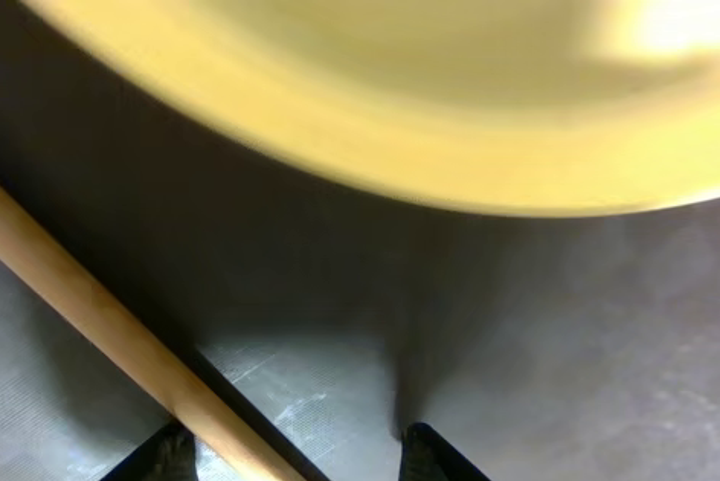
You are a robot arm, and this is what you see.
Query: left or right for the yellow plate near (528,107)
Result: right
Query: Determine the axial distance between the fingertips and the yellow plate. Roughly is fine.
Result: 1 centimetre
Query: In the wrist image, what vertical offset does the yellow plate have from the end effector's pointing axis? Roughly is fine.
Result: up: 6 centimetres
